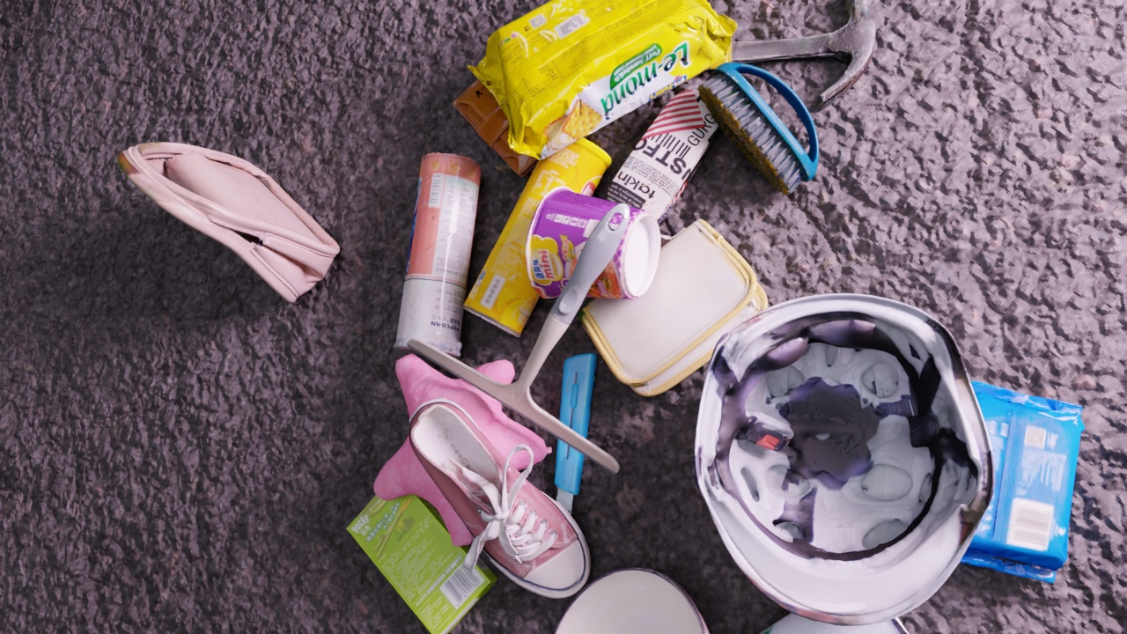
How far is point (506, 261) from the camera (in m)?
0.81
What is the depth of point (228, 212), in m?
0.83
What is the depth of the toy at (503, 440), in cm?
83.3
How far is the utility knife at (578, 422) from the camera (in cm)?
82.9
